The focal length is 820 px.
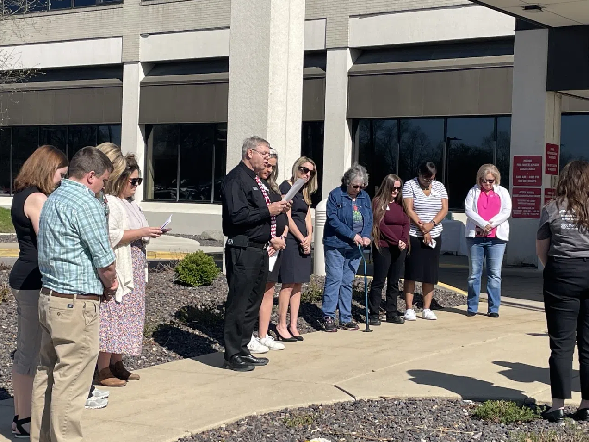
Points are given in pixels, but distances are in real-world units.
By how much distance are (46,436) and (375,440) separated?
2.13 meters

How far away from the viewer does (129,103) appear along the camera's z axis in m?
28.0

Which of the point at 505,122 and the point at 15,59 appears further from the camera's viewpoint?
the point at 15,59

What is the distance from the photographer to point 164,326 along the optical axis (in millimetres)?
9008

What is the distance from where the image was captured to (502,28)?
68.9 ft

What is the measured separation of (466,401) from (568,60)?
36.4 ft

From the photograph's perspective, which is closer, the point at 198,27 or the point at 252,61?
the point at 252,61

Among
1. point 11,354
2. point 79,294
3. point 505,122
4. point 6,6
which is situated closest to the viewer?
point 79,294

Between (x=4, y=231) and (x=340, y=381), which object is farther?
(x=4, y=231)

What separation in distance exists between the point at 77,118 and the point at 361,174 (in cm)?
2183

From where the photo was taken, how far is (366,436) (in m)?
5.55

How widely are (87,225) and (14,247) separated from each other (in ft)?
50.9

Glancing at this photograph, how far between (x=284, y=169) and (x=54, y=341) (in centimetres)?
778

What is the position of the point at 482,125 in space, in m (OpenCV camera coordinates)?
(5.06, -2.58, 21.92)

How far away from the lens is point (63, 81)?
2994 centimetres

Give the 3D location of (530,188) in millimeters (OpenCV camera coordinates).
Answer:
(4732, -648, 16311)

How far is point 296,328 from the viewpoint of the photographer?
9.38 m

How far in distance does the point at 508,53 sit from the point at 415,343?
14140mm

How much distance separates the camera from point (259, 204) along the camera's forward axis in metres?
7.36

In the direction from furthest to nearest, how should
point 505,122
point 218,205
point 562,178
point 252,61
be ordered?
point 218,205 → point 505,122 → point 252,61 → point 562,178

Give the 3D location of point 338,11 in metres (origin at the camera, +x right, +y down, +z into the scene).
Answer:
(1.29, -6.14, 23.94)

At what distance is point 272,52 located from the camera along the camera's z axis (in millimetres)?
12345

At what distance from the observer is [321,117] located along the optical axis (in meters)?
24.3
